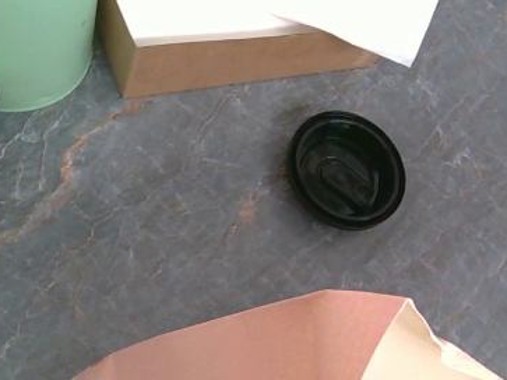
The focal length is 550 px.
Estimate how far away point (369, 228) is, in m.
0.39
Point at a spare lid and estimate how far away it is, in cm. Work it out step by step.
Position in the image: (348, 168)
Opposite edges: (300, 125), (390, 215)
Span in pixels = sqrt((390 - 300)^2 + (215 - 125)^2) = 127 px
True span: about 8.9 cm
Depth = focal length * true span / span in pixels = 550 * 8.9 / 127 = 38.5 cm
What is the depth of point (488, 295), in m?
0.45
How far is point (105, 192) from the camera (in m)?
0.34
